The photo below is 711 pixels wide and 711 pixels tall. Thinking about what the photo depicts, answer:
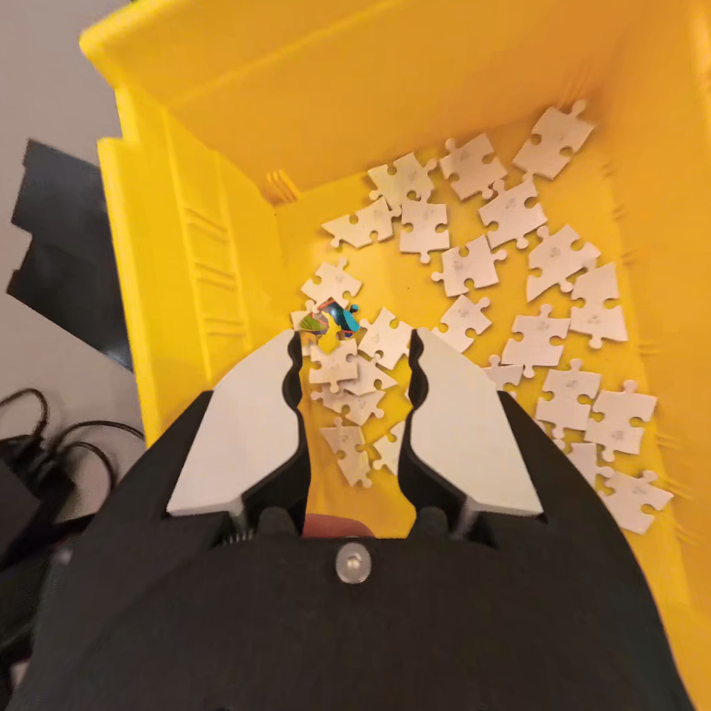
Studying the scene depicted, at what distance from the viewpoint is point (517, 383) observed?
0.522ft

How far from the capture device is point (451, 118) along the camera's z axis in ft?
0.497

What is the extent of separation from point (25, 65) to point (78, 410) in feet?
0.940

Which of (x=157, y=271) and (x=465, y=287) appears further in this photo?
(x=465, y=287)

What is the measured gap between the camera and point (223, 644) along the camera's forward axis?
4.1 centimetres

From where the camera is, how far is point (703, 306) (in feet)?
0.369

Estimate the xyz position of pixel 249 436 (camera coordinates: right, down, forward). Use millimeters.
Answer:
(-27, 21, 76)

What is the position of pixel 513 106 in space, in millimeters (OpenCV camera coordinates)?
(79, -125, 149)

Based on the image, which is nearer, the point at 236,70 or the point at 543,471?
the point at 543,471

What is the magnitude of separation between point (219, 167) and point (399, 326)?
0.122 metres

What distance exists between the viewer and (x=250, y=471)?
2.65 inches

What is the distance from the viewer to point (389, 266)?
0.572 feet

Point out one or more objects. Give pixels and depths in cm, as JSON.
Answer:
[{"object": "yellow bin", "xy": [346, 115], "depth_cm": 14.2}]

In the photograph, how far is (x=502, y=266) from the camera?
0.162 m

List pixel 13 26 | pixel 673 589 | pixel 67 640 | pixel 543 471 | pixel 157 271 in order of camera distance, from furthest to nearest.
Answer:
pixel 13 26 → pixel 673 589 → pixel 157 271 → pixel 543 471 → pixel 67 640

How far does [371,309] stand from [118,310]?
20.7 centimetres

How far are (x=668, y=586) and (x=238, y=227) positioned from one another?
0.277m

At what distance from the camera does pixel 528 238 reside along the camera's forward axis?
15.9 cm
